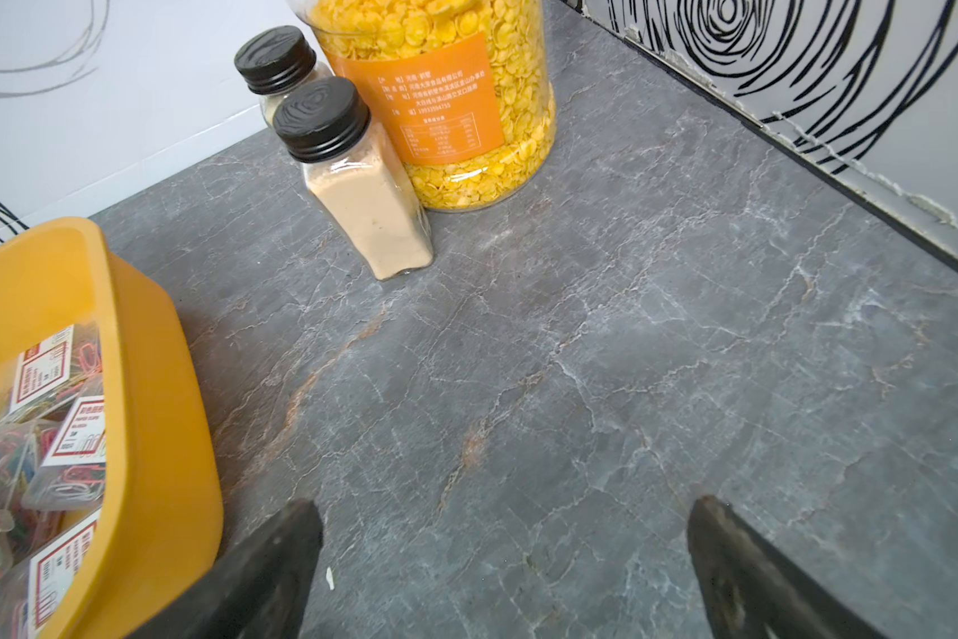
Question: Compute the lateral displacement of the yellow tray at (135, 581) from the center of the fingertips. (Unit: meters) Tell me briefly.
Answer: Best guess: 0.143 m to the left.

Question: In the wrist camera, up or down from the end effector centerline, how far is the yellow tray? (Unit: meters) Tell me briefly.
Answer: 0.068 m down in the wrist view.

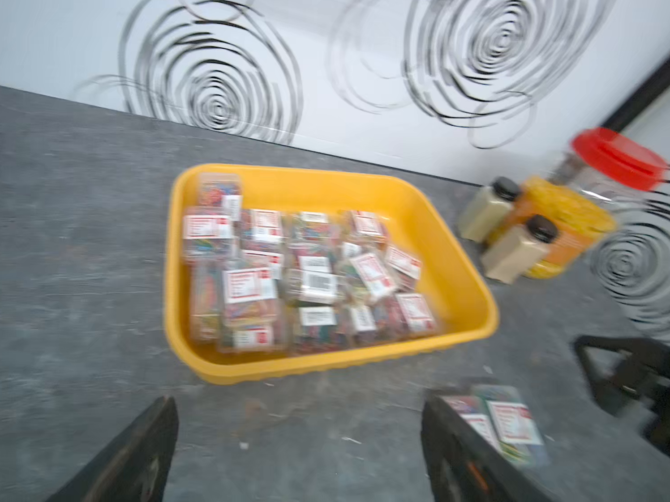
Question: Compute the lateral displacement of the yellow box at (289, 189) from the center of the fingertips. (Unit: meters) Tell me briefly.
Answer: Best guess: 0.015 m to the left.

